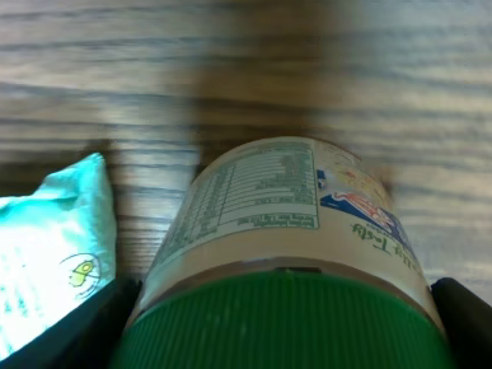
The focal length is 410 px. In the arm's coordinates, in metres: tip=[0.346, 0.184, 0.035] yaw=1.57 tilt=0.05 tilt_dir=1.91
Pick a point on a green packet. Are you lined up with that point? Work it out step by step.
Green packet: pixel (5, 258)
Spot straight below the gripper: (291, 205)
Error right in the image ≈ -0.073 m
Error up in the image ≈ 0.002 m
Image right, in the arm's axes = (cos(yaw), sin(yaw)) = (cos(1.57), sin(1.57)) = (0.001, 1.000)
Image up, in the arm's axes = (-sin(yaw), cos(yaw)) = (-1.000, 0.001)
Move = error right × image right + error up × image up = -0.073 × (0.001, 1.000) + 0.002 × (-1.000, 0.001) = (-0.002, -0.073) m
Goal = tip + move = (0.346, 0.184) + (-0.002, -0.073) = (0.344, 0.111) m
Length of the move = √((-0.002)² + (-0.073)²) = 0.073 m
Lined up (within 0.02 m)? 0.073 ≥ 0.02, so no
